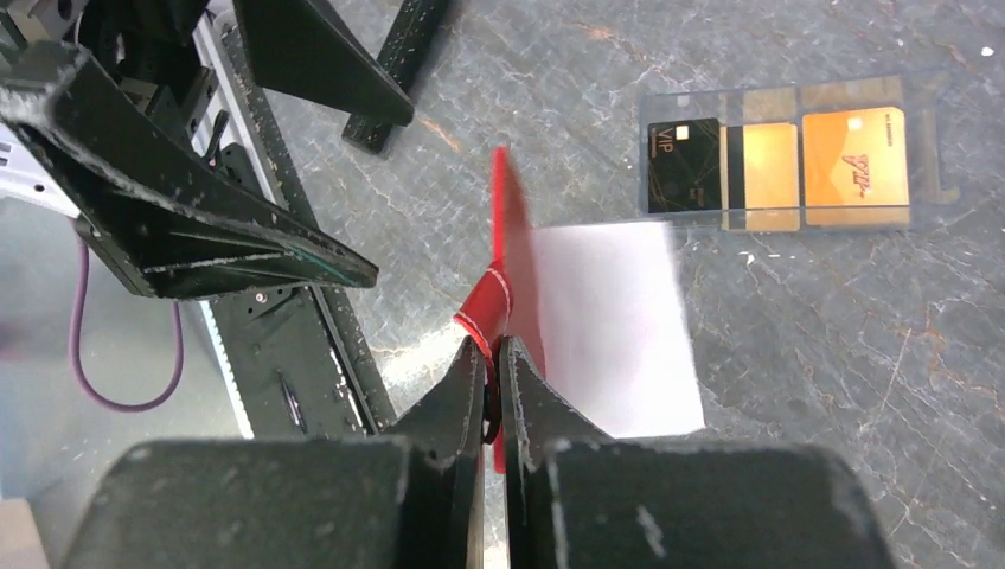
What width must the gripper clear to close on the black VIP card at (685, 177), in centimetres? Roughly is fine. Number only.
5

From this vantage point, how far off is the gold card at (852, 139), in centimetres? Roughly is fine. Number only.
38

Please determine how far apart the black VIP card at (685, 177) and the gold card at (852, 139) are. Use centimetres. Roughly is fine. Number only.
12

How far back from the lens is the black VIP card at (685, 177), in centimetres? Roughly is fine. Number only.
40

